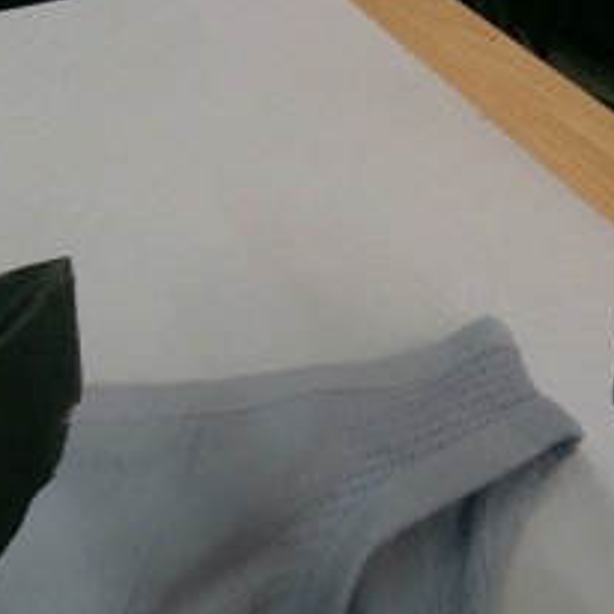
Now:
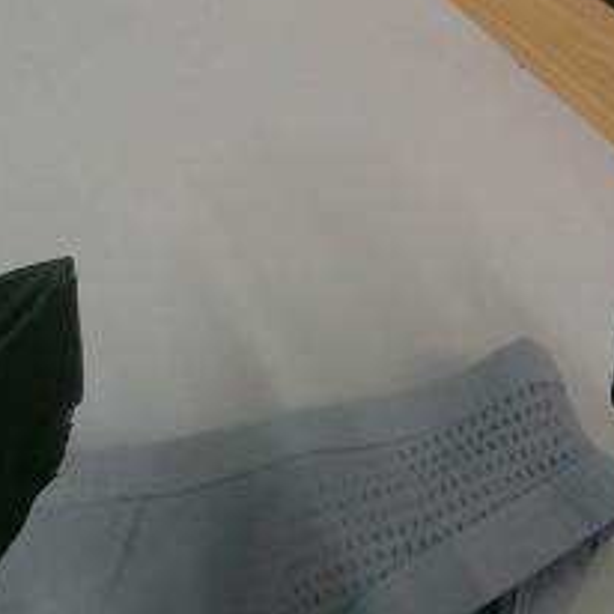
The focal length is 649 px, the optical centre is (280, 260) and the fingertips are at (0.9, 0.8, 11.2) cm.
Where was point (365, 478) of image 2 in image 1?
[367, 413]
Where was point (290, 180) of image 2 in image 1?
[294, 203]
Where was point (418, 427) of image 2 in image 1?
[407, 379]
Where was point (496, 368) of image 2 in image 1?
[467, 337]
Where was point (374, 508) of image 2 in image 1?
[374, 432]
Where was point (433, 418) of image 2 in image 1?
[419, 372]
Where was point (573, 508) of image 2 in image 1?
[525, 434]
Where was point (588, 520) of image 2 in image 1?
[537, 442]
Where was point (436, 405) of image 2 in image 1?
[421, 363]
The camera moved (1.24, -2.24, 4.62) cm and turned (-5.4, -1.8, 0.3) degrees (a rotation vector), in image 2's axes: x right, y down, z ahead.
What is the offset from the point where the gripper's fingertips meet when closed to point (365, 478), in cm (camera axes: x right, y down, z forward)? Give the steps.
Match in image 1: (367, 413)
Lens distortion: small
Corrected for the turn = (367, 413) rotated by (5.4, 1.8, -0.3) degrees = (387, 350)
Disparity in y = 350 - 478 = -128 px
Pixels from centre = 350 - 260 = 90 px
Depth = (focal length * move down - pixels from centre * move ahead) / disparity = (649 * (-2.24) - 90 * 4.62) / (-128) = (-1453.76 - 415.8) / (-128) = -1869.56 / (-128) = 14.6 cm
Right of the camera = (x - centre x) * depth / focal length = (365 - 280) * 14.6 / 649 = 1.9 cm
Down from the camera = (y - centre y) * depth / focal length = (478 - 260) * 14.6 / 649 = 4.9 cm
From the fingertips = (right, down, depth) - fingertips = (1.9, 4.9, 14.6) - (0.9, 0.8, 11.2) = (1.0, 4.1, 3.4) cm
Between the fingers? no
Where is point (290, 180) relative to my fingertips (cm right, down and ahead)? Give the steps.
Match in image 1: (294, 203)
Lens distortion: small
Corrected for the turn = (294, 203) rotated by (5.4, 1.8, -0.3) degrees = (314, 140)
Disparity in y = 140 - 180 = -40 px
Pixels from centre = 140 - 260 = -120 px
Depth = (focal length * move down - pixels from centre * move ahead) / disparity = (649 * (-2.24) - (-120) * 4.62) / (-40) = (-1453.76 - (-554.4)) / (-40) = -899.36 / (-40) = 22.5 cm
Right of the camera = (x - centre x) * depth / focal length = (290 - 280) * 22.5 / 649 = 0.3 cm
Down from the camera = (y - centre y) * depth / focal length = (180 - 260) * 22.5 / 649 = -2.8 cm
From the fingertips = (right, down, depth) - fingertips = (0.3, -2.8, 22.5) - (0.9, 0.8, 11.2) = (-0.6, -3.6, 11.3) cm
Between the fingers? no
